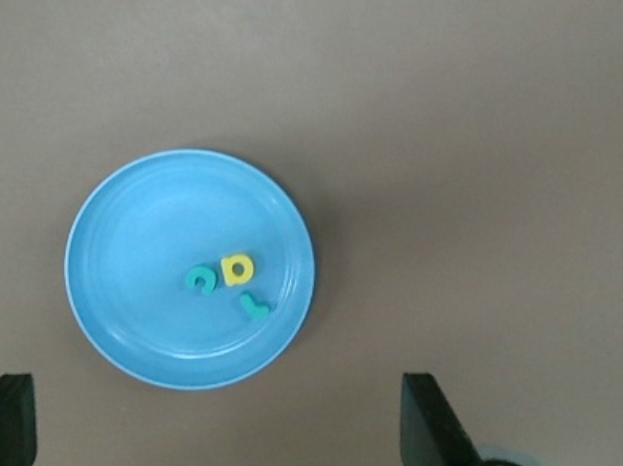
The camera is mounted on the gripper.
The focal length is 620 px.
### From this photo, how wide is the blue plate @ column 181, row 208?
7.7 in

